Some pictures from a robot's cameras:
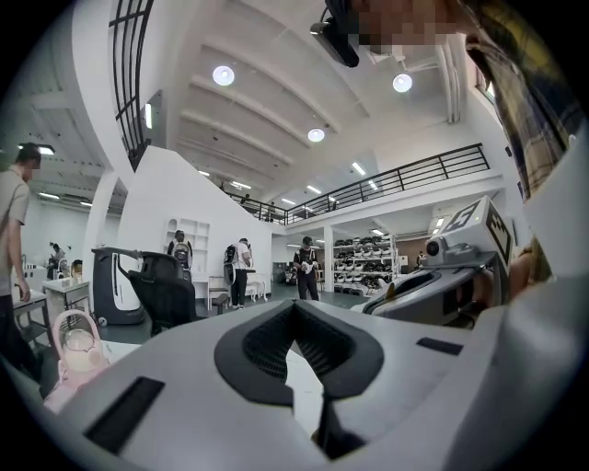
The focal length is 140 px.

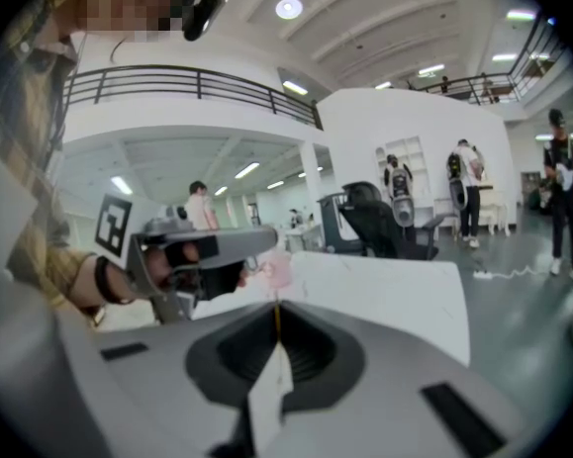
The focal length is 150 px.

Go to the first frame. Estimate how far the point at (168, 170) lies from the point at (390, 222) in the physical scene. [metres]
6.79 m.
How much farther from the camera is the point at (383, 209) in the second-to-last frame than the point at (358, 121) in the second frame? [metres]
0.81 m.
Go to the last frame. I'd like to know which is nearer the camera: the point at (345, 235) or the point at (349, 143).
The point at (345, 235).
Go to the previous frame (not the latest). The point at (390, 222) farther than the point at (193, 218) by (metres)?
1.60 m.
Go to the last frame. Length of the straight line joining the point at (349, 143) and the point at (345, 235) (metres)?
2.18 m.
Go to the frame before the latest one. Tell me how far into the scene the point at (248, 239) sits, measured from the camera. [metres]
3.75 m.
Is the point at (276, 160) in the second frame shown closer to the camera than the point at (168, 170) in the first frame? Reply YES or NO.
NO.
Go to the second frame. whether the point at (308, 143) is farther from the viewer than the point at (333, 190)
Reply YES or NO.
NO.
